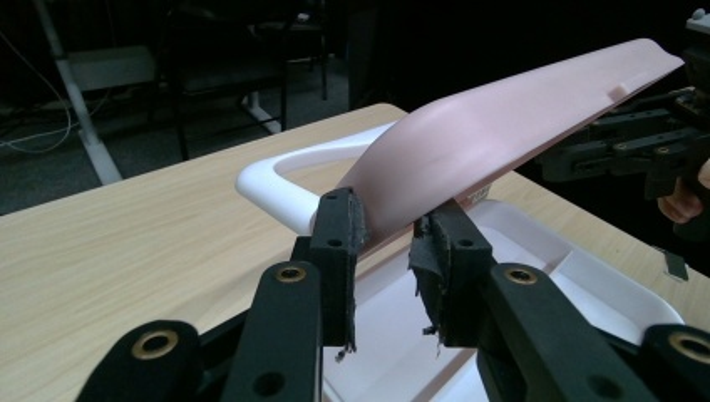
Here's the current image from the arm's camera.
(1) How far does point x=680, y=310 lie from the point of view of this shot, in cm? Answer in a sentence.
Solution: Along the camera's viewing axis, point x=680, y=310 is 41.2 centimetres out.
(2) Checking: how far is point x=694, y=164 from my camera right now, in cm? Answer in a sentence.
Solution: In camera coordinates, point x=694, y=164 has a depth of 23.2 centimetres.
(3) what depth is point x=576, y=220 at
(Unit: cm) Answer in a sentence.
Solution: Along the camera's viewing axis, point x=576, y=220 is 51.8 centimetres out.
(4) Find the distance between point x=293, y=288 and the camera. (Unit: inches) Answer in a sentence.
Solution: Looking through the camera, point x=293, y=288 is about 2.6 inches away.
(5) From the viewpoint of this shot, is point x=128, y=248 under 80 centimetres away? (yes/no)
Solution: yes
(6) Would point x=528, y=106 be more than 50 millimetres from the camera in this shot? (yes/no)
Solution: yes
